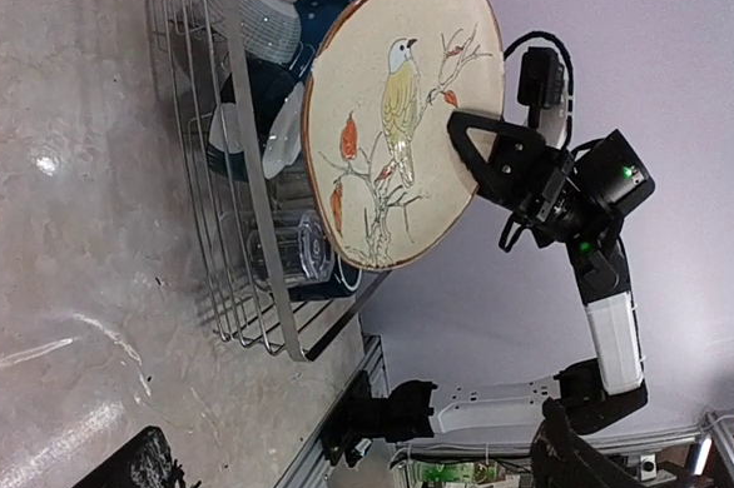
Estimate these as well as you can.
> Which way, and how far, should the hand shift sideways to be centered on the rack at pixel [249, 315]?
11 centimeters to the left
> How far away from the fingertips is the plate at pixel [411, 55]?
23 centimeters
> Estimate the camera's range to the rack.
48 centimeters
